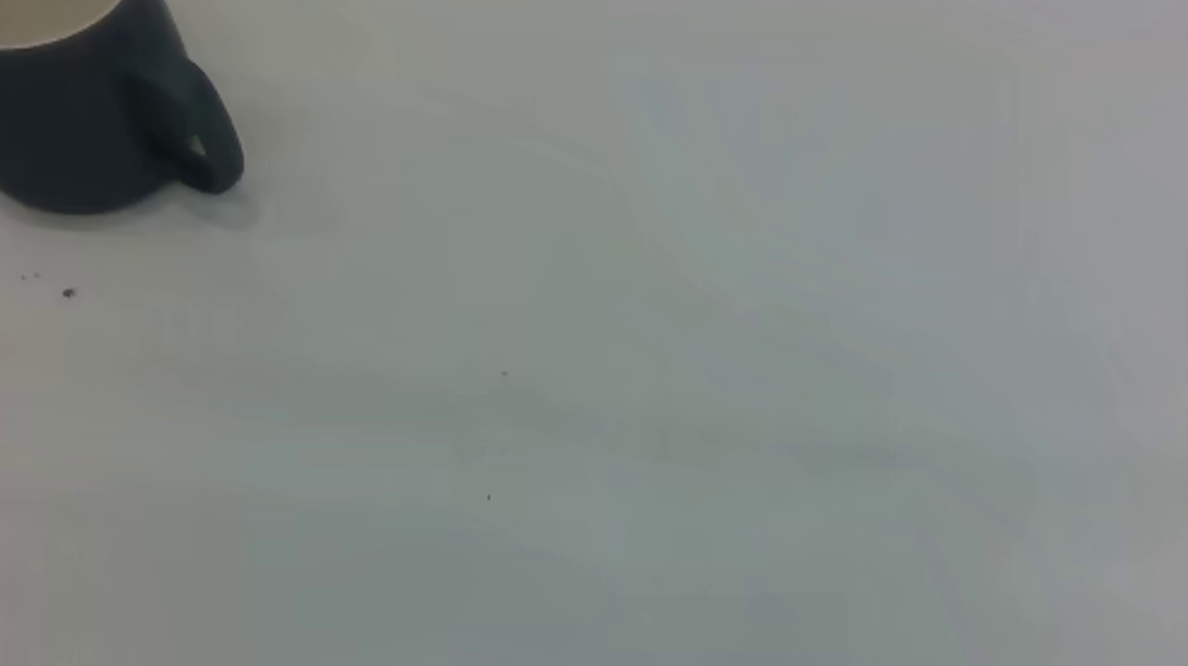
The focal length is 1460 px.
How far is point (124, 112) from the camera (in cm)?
54.2
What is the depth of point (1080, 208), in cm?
59.5
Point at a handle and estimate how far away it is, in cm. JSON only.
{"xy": [184, 117], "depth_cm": 54.5}
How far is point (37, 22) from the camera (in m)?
0.533
